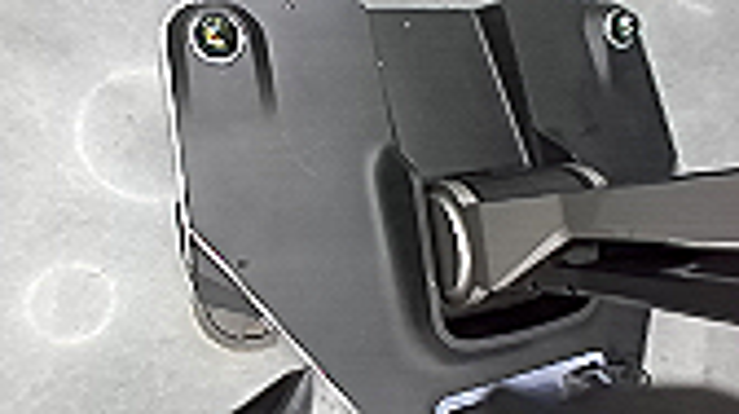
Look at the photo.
(1) What's the spatial distance between the surface at (x=292, y=46) and the surface at (x=525, y=314)? No need to be exact.
Solution: I get 39 cm.
(2) From the camera, how far is the surface at (x=327, y=138)? No need to be exact.
Solution: Around 43 cm.
(3) Find the distance between the surface at (x=560, y=218) and the camera. No need to be exact.
Solution: Looks like 30 cm.
(4) 31 cm — is the surface at (x=292, y=46) closer than that to the camera? Write 1 for yes and 0 for no.
Solution: 0
(5) closer one? the surface at (x=420, y=182) / the surface at (x=68, y=292)
Solution: The surface at (x=420, y=182), by the look of it.
(6) I'd like the distance from the camera to the surface at (x=525, y=314). No need to be exact.
Solution: The surface at (x=525, y=314) sits about 45 cm away.
